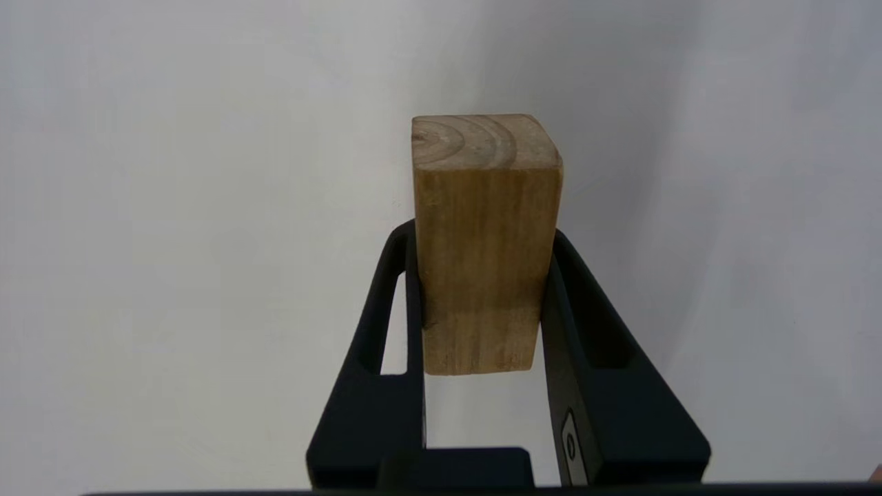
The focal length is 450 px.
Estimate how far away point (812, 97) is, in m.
0.14
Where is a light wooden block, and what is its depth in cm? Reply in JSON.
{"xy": [488, 169], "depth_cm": 8.7}
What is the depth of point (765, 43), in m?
0.13
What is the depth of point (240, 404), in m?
0.22
